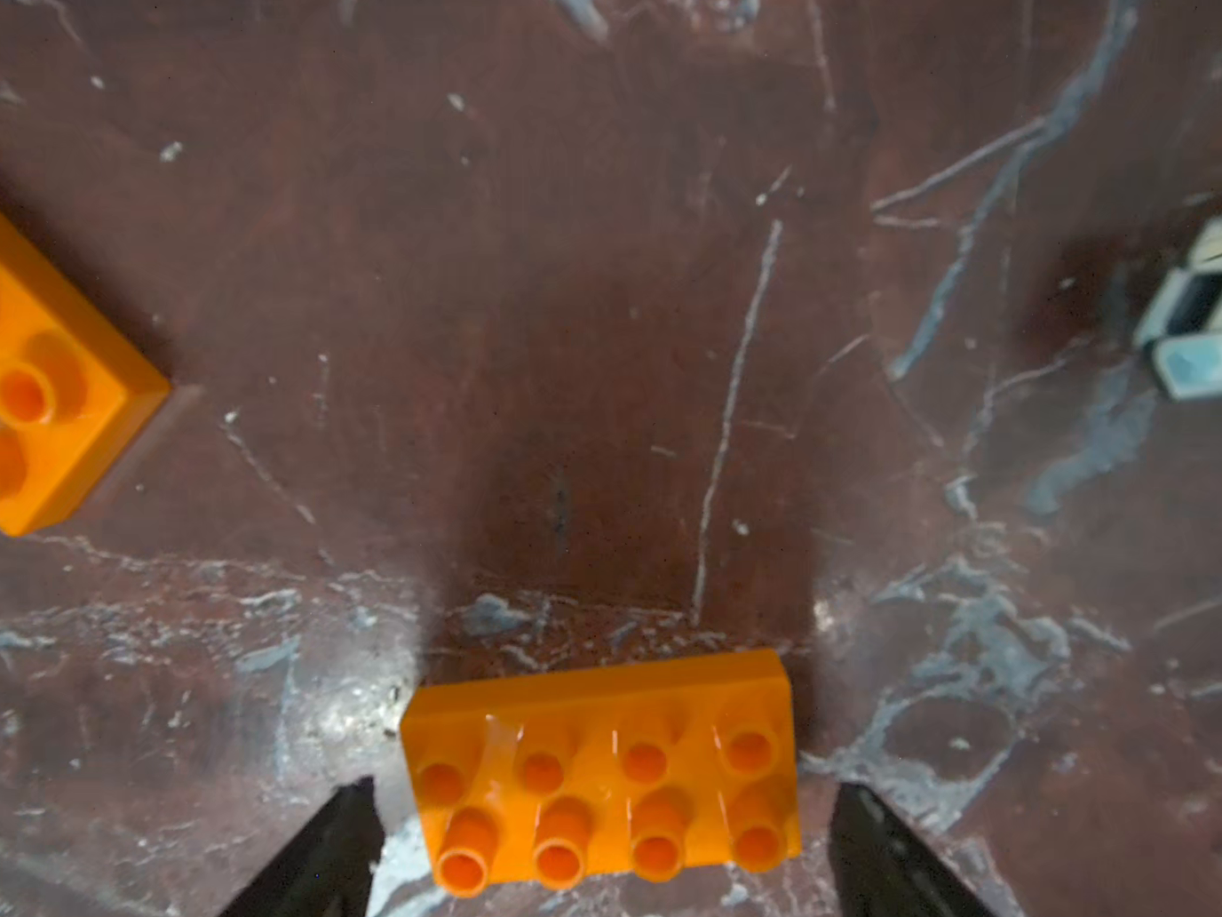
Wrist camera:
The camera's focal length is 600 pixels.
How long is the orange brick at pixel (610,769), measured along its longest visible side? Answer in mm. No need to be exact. 60 millimetres
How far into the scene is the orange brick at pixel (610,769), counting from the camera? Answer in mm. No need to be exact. 94 millimetres
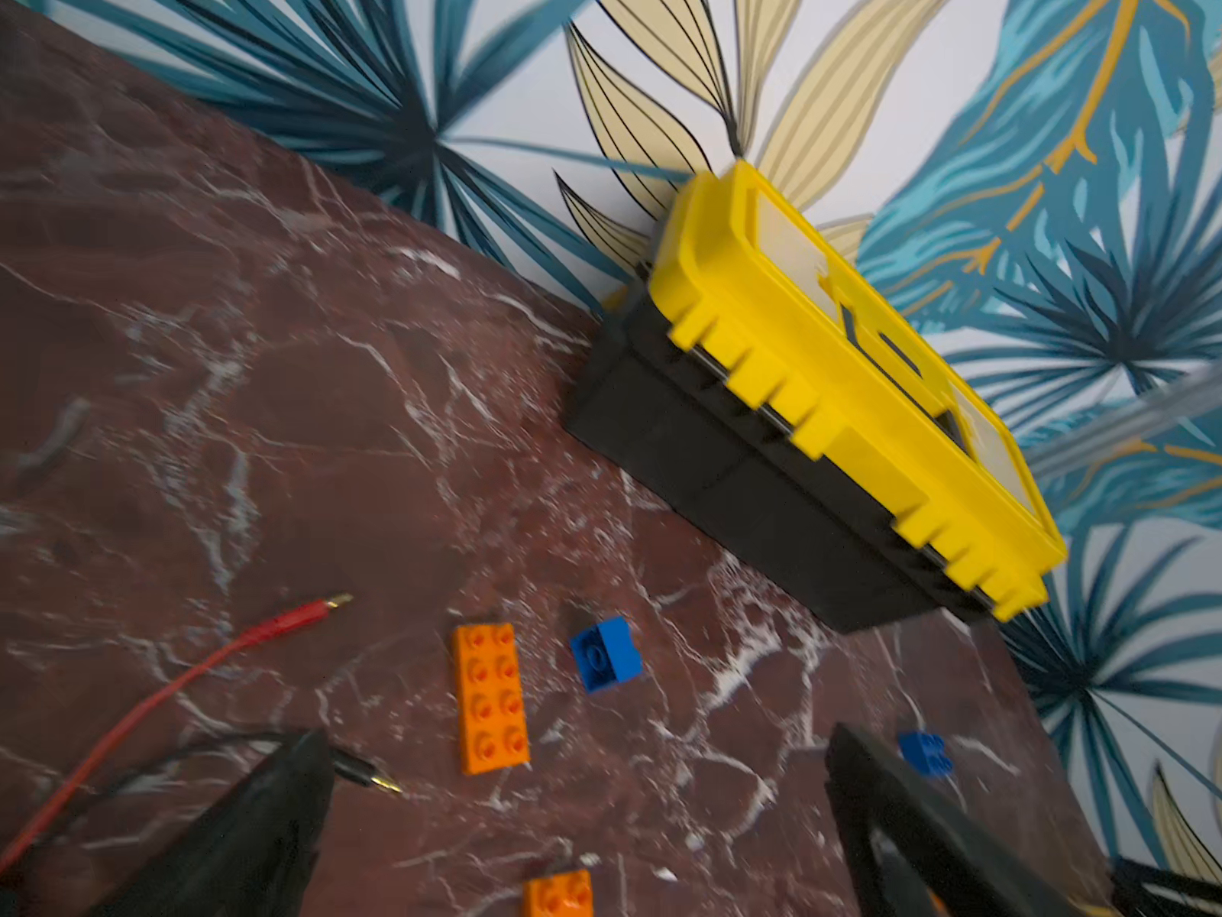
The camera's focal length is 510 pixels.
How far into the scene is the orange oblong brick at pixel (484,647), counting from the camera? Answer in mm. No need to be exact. 269 millimetres
